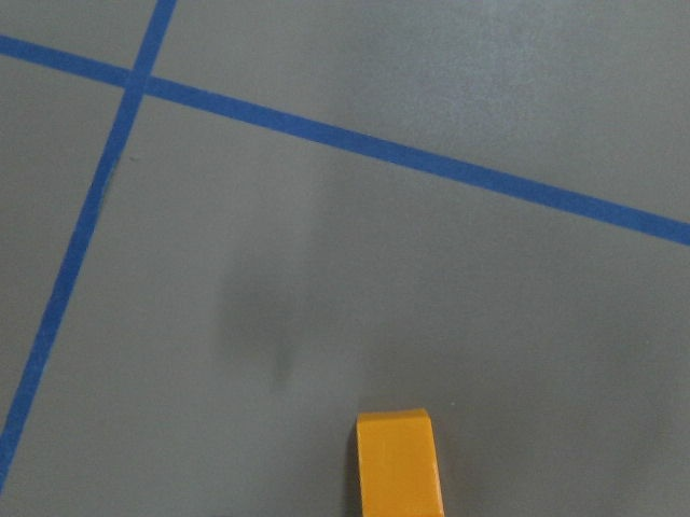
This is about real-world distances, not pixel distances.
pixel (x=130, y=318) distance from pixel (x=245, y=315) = 2.2 in
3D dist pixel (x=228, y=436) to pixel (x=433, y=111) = 7.1 in
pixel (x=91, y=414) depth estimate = 9.2 in
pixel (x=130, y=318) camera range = 9.3 in
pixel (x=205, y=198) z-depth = 9.5 in
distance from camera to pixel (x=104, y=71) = 9.8 in
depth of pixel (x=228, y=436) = 9.1 in
